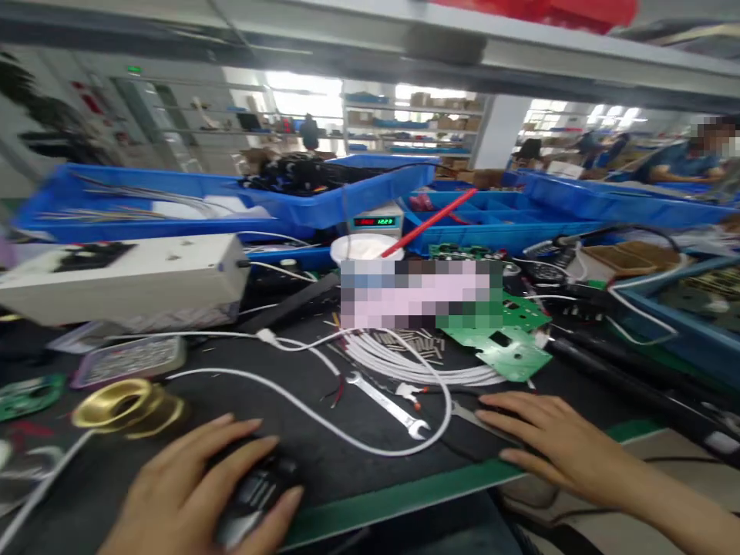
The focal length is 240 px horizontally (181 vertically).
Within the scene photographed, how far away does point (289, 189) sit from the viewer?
1.717ft

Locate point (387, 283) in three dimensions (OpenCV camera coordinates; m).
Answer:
(0.040, 0.018, 0.537)

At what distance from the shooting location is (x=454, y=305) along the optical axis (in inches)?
13.59

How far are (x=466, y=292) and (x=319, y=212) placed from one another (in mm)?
307

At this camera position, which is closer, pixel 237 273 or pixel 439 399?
pixel 439 399

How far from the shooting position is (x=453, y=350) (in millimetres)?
345

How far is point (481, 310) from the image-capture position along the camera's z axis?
0.34 m

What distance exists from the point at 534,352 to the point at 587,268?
0.34 metres

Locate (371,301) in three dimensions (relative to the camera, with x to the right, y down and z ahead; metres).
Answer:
(0.004, 0.050, 0.377)

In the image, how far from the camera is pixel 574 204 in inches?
21.40

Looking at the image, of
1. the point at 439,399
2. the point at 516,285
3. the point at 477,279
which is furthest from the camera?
the point at 516,285

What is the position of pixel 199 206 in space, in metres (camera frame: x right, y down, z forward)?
(-0.407, -0.229, 0.618)

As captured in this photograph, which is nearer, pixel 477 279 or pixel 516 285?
pixel 477 279

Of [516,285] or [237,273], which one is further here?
[516,285]

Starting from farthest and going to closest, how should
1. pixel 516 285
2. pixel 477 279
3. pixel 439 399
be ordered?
pixel 516 285 → pixel 477 279 → pixel 439 399

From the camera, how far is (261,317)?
36.2 cm

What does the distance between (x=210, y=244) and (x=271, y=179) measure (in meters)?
0.26

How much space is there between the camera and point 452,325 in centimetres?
34.6

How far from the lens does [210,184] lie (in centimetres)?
62.5

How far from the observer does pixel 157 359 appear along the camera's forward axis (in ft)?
1.10

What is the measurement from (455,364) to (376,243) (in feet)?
1.04

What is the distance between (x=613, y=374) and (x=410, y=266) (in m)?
0.39

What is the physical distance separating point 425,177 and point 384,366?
557mm
